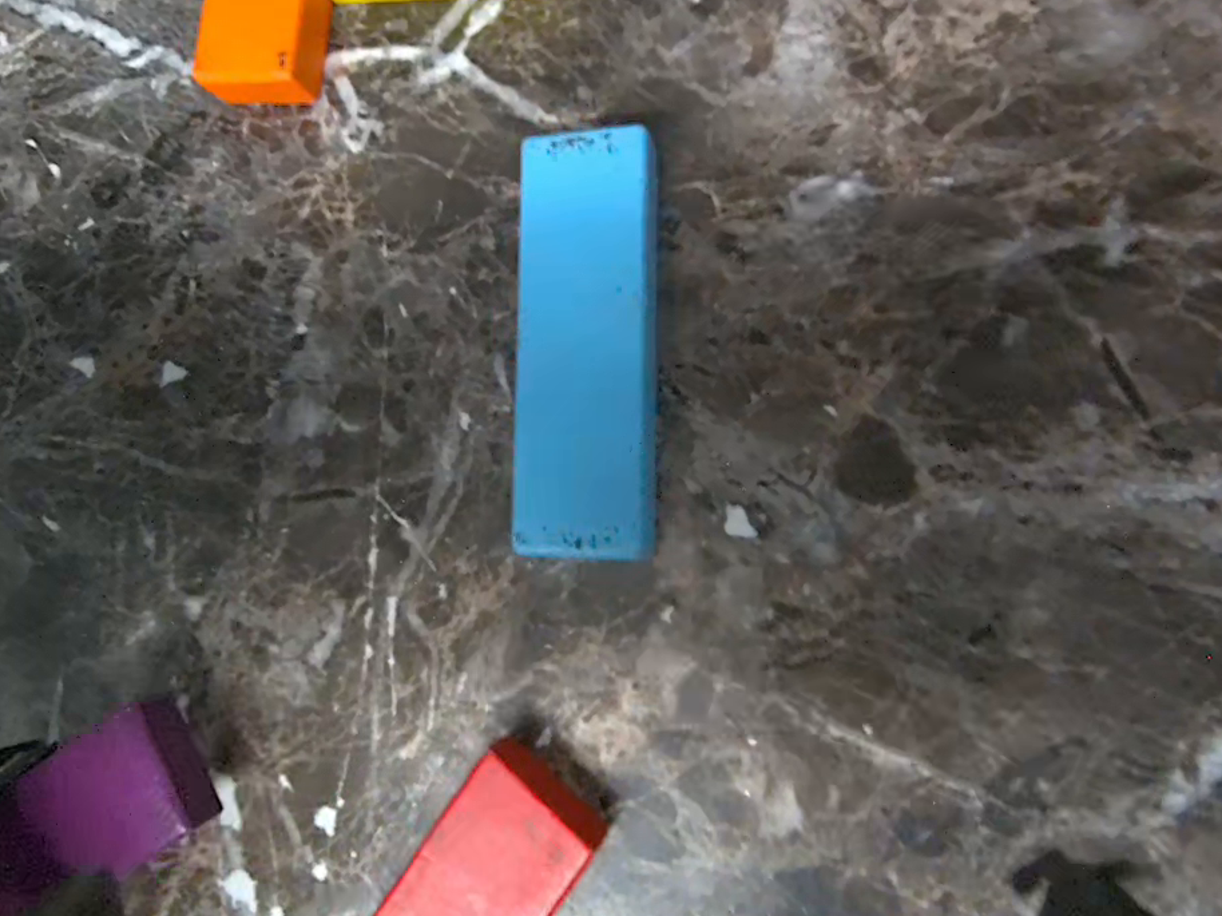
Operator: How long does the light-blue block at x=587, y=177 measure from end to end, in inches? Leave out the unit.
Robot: 3.4
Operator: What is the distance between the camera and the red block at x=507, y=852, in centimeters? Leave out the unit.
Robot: 18.4
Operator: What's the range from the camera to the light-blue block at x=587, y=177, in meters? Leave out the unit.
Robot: 0.196
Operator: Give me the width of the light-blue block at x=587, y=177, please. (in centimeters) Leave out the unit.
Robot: 3.0
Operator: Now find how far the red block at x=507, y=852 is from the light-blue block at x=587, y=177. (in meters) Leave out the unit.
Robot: 0.133
